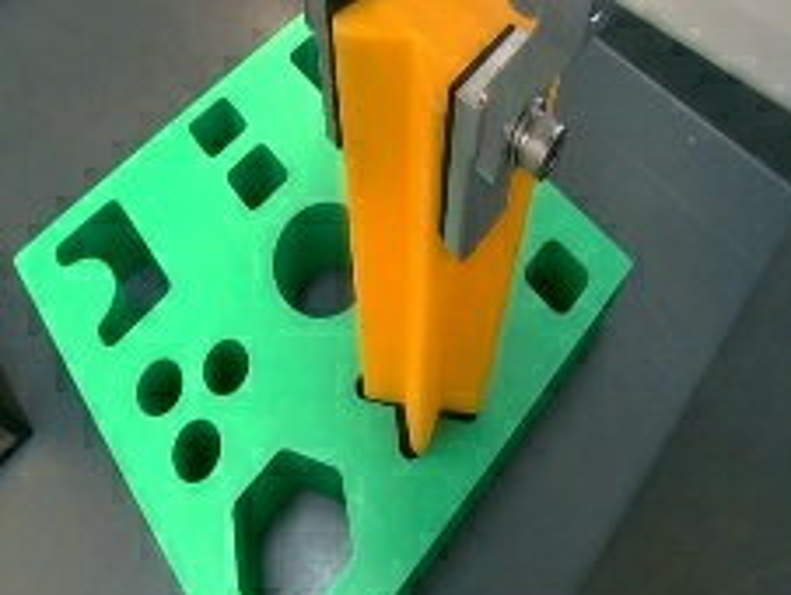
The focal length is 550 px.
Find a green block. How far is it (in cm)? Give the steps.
Location: (183, 379)
Edge pixels: (74, 207), (468, 503)
Size in pixels = sqrt((468 - 74)**2 + (503 - 207)**2) = 493 px
True size ~ 24.1 cm
Distance from the camera = focal length * true size / size in pixels = 550 * 24.1 / 493 = 26.9 cm
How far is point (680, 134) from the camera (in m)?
0.37
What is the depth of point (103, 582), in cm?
27.1
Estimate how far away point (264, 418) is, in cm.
25.0
